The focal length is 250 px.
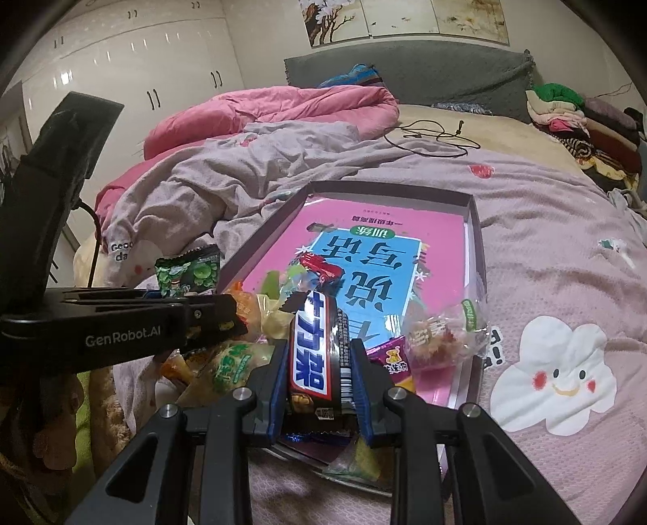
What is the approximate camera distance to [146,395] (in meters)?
0.168

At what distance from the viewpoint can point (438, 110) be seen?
1157 mm

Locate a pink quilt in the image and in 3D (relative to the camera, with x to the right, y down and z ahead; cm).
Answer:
(291, 109), at (-10.8, -64.0, 74.9)

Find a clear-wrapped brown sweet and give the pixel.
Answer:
(440, 327)

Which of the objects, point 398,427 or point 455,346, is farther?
point 455,346

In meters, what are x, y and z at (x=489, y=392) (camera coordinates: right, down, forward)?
(0.118, 0.077, 0.131)

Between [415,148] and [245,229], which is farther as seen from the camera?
[415,148]

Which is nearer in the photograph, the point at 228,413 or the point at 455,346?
the point at 228,413

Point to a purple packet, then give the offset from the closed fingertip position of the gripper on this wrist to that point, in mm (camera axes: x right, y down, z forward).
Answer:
(390, 359), offset (38, 7, 2)

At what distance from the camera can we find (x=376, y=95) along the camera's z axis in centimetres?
76.1

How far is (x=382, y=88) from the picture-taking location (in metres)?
0.755

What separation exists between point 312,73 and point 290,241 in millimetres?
2332

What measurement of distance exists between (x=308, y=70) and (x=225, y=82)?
3.385ft

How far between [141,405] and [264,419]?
0.181m

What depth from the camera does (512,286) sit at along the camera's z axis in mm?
179

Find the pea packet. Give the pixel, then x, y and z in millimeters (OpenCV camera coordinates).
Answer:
[188, 271], at (-91, -8, 153)

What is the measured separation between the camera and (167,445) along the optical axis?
0.162ft

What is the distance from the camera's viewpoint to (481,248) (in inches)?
7.44

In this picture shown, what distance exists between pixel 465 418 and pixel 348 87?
45.44 inches

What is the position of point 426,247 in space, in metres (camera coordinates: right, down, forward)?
(0.109, -0.036, 0.239)

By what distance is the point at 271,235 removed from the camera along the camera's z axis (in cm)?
28.9
